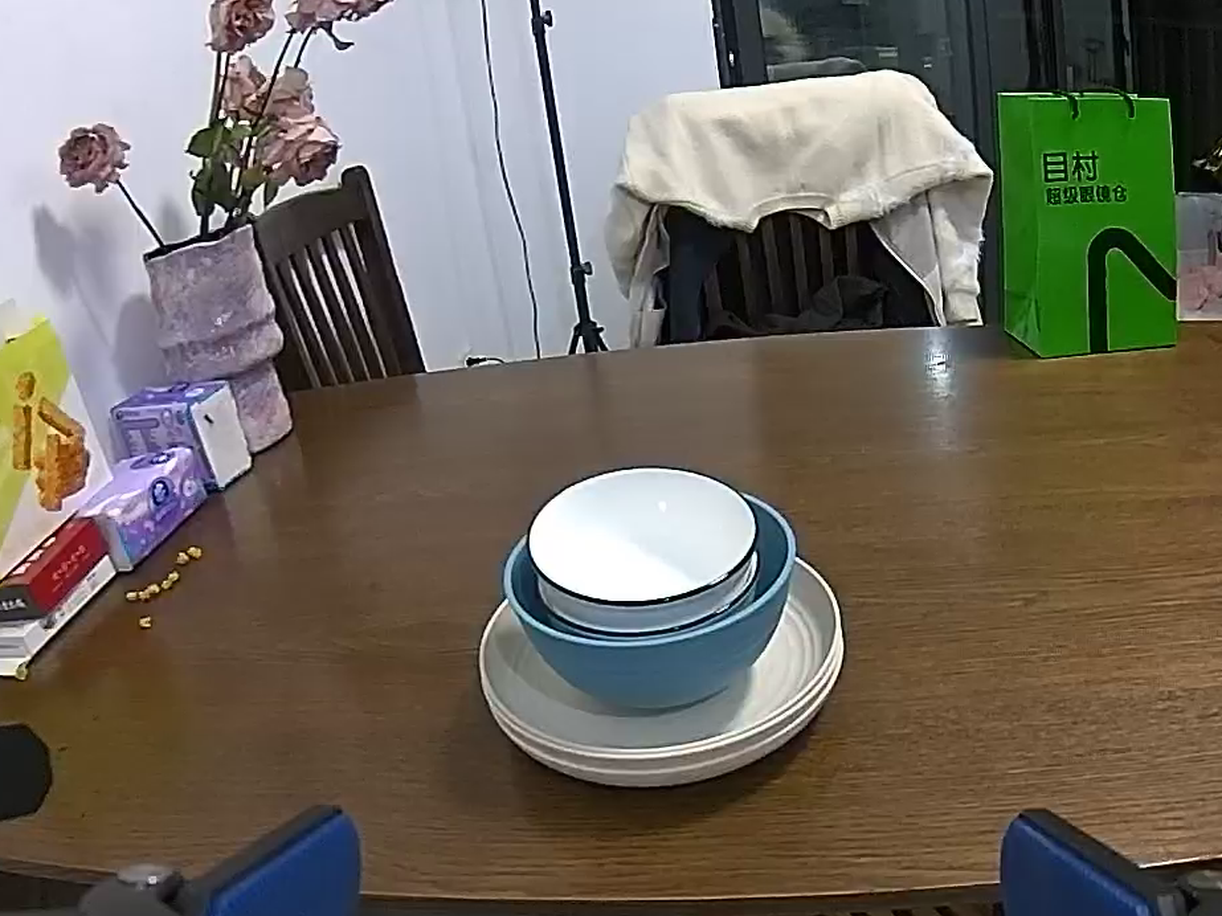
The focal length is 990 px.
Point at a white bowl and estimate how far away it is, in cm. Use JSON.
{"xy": [648, 534], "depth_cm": 49.5}
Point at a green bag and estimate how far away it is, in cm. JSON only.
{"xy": [1088, 163], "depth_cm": 87.0}
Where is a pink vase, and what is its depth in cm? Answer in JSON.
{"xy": [213, 301], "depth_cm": 90.7}
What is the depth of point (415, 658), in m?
0.62
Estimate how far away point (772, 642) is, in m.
0.55
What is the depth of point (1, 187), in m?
0.73
